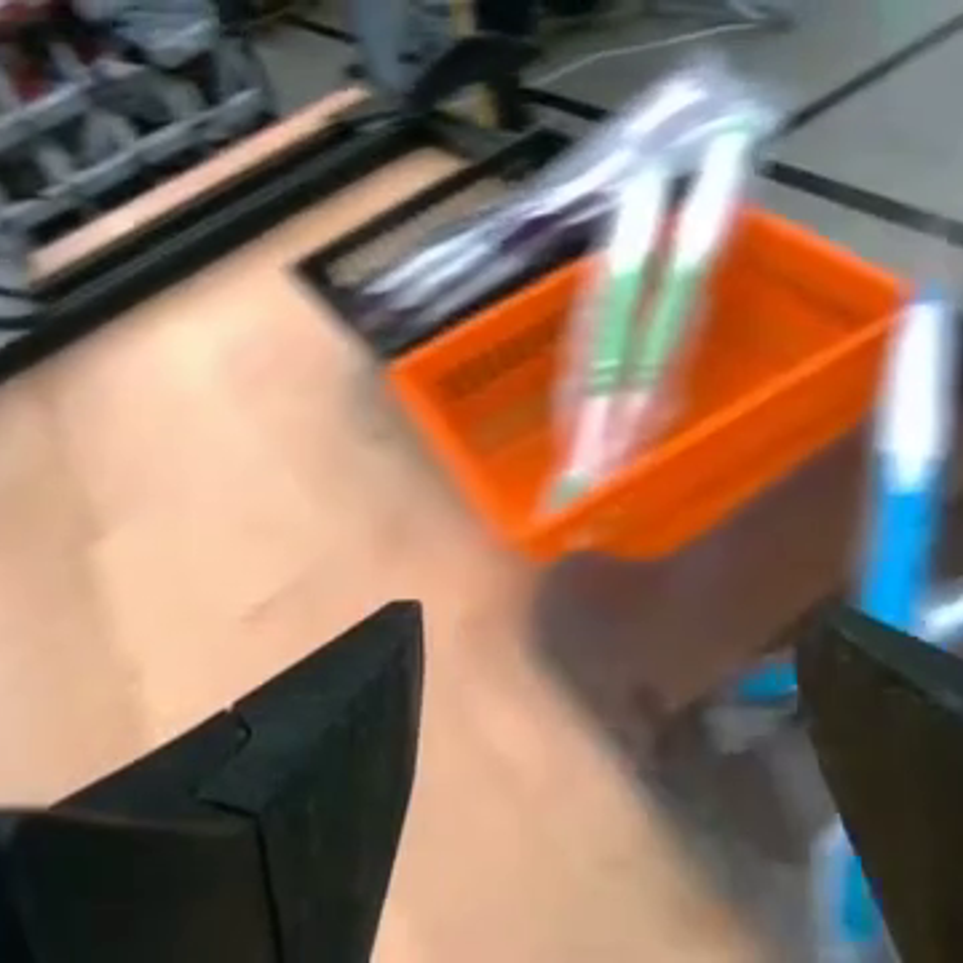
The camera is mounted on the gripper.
Question: So is the orange bin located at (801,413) left of the fingers, or right of them?
Answer: right

Question: What's the z-distance of the orange bin from the camera? No need to be exact.
Answer: 10 in

